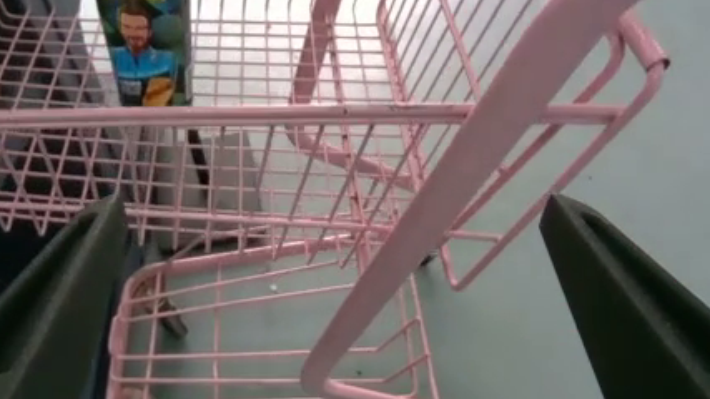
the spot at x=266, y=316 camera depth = 93.1 centimeters.
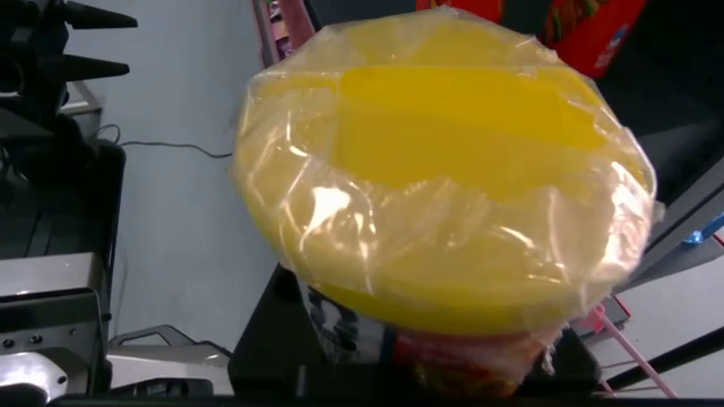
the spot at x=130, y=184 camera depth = 142.7 centimeters.
